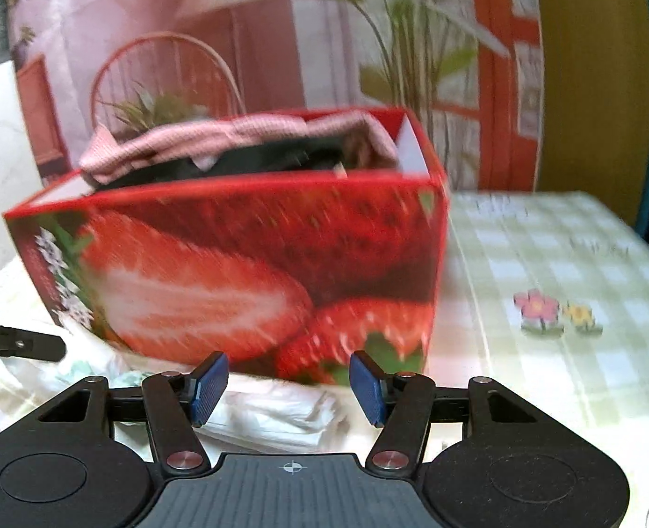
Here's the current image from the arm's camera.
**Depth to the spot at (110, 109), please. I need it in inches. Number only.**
24.5

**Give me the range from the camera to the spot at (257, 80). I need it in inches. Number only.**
21.1

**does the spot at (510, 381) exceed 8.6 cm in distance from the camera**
Yes

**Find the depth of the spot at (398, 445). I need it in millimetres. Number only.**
61

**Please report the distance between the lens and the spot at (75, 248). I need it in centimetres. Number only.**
18.3

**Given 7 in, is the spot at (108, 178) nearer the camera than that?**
No

